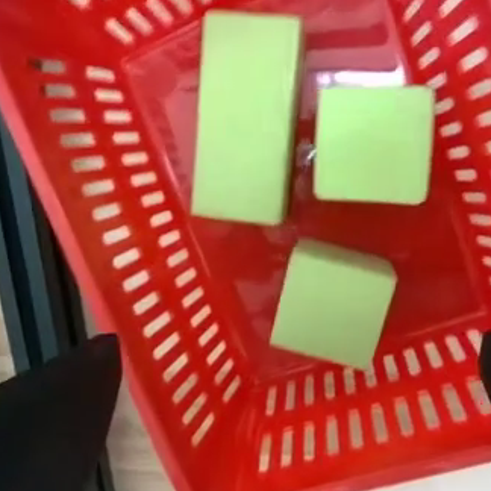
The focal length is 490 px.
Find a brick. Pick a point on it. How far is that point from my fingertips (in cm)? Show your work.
Where the fingertips would meet: at (300, 356), depth ≈ 11.0 cm
Brick: at (249, 96), depth ≈ 13.7 cm
Forward = object depth - fingertip depth = 13.7 - 11.0 = 2.7 cm
Right of the fingertips ≈ -1.2 cm
Down from the fingertips ≈ -6.8 cm
Straight-line distance = sqrt(forward^2 + right^2 + down^2) = sqrt(2.7^2 + (-1.2)^2 + (-6.8)^2) = 7.4 cm
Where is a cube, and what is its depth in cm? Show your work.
Pixel: (373, 141)
Edge pixels: (315, 140), (430, 146)
Apparent span = sqrt((430 - 315)^2 + (146 - 140)^2) = 115 px
True span ≈ 2.9 cm
Depth = focal length * true span / apparent span = 490 * 2.9 / 115 = 12.4 cm
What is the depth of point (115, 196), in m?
0.14
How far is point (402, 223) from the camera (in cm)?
16.2
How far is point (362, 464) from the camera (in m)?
0.13
